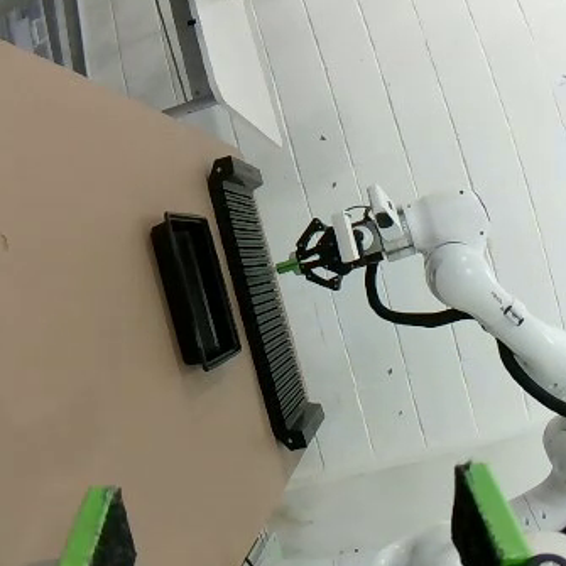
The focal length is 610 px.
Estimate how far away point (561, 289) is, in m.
2.013
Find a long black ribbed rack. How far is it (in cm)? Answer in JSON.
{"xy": [234, 179], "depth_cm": 96.1}
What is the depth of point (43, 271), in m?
0.464
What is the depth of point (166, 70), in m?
2.201
